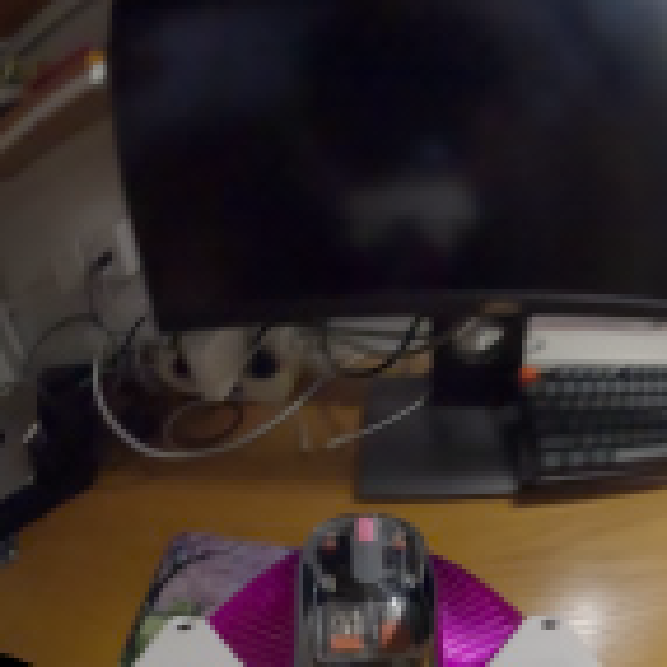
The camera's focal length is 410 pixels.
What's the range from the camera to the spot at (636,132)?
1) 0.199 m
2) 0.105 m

1)

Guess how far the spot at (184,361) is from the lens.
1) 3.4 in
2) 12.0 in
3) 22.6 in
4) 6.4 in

3)

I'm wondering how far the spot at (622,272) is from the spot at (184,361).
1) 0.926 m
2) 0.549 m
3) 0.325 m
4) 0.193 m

2)

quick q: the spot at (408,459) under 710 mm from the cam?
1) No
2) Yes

2)

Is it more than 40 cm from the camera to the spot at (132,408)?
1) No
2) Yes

2)

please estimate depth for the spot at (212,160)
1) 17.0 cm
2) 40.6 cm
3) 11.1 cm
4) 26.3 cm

4)

